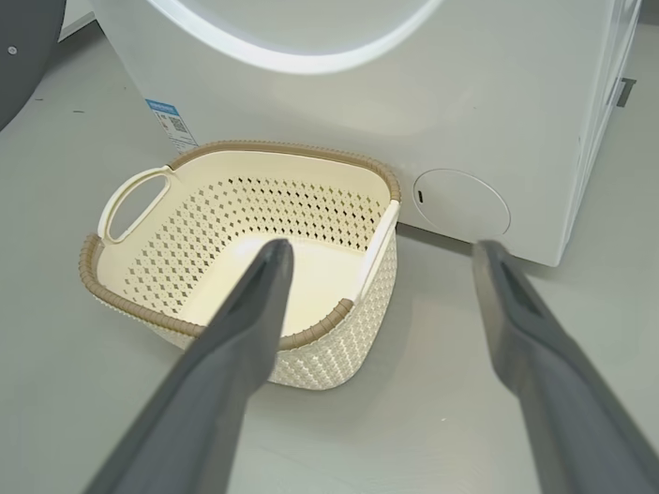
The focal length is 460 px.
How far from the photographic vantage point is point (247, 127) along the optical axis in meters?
0.550

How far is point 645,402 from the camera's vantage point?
1.276 feet

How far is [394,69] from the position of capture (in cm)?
36.9

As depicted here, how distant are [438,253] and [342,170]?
0.152 meters

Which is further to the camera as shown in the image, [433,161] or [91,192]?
[91,192]

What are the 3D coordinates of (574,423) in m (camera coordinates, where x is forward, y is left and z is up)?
(0.063, -0.034, -0.024)

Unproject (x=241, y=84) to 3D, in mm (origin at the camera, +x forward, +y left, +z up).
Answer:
(493, 95, 175)

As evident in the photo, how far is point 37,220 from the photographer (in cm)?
73.6

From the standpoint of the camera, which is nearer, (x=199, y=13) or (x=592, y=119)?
(x=592, y=119)

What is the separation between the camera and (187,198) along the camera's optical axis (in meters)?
0.530

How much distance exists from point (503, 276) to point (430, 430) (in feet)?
1.185

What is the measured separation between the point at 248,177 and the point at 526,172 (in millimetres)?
306

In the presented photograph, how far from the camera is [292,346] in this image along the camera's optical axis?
33.3cm

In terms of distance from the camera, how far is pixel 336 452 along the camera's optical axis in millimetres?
419

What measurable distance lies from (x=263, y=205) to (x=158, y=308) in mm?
162

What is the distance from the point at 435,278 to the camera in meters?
0.508
